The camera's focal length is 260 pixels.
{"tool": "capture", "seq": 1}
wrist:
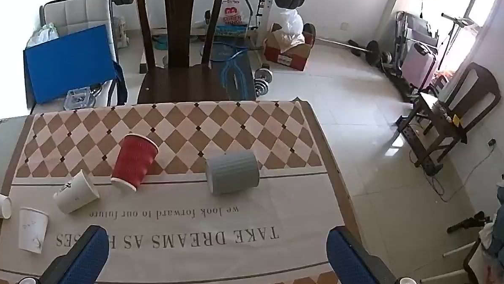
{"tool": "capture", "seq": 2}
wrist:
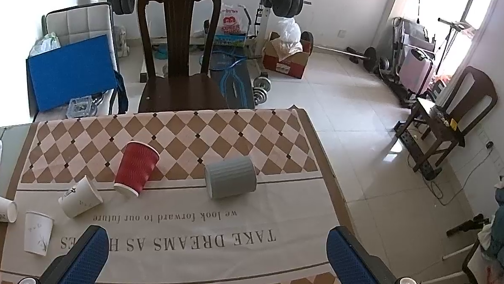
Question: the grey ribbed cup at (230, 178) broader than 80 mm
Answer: Yes.

